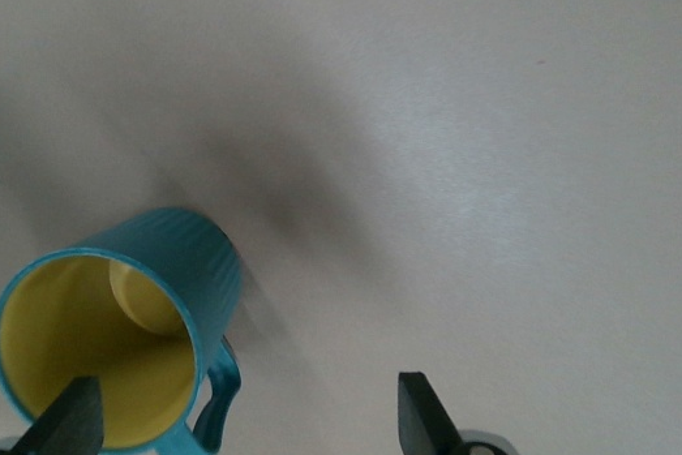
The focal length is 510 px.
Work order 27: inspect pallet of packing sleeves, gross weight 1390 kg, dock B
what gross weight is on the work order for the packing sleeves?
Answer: The work order lists a gross weight of 1390 kg.
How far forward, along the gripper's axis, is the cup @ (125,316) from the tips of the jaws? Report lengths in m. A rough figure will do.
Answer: 0.11 m
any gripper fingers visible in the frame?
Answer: Yes, at the bottom edge
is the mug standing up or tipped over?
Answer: It looks tipped over on its side.
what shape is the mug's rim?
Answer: Round, roughly a circle
